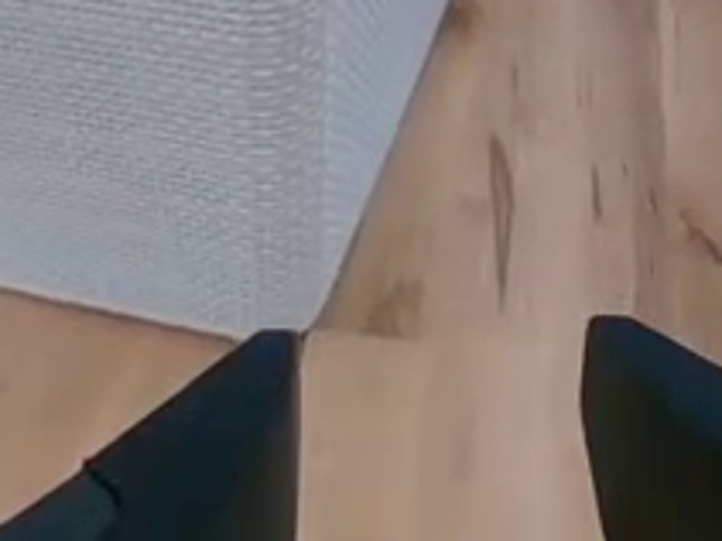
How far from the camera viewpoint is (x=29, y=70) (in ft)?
1.15

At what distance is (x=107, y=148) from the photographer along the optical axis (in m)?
0.36

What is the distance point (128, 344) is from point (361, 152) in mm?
113

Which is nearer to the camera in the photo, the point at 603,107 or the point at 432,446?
the point at 432,446

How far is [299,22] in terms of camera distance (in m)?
0.31

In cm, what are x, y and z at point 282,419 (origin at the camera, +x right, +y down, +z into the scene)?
(-0.6, 1.2, 9.0)

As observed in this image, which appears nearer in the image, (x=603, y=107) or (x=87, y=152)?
(x=87, y=152)

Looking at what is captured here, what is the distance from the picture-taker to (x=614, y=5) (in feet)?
1.89

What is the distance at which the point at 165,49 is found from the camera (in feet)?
1.07

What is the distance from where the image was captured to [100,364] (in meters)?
0.41

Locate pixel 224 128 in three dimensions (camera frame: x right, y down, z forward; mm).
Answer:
(-42, -44, 341)

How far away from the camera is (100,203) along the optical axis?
1.256ft

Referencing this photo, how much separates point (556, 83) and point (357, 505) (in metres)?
0.25

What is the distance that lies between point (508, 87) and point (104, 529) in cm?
47.8

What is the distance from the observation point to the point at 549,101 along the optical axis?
519 mm

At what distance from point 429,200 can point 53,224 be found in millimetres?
159

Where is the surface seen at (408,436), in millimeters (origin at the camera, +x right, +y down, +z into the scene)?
(16, 57, 390)

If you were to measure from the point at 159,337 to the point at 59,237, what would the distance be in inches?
2.08

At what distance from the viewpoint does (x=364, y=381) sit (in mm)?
407

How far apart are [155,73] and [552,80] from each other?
25.1 cm
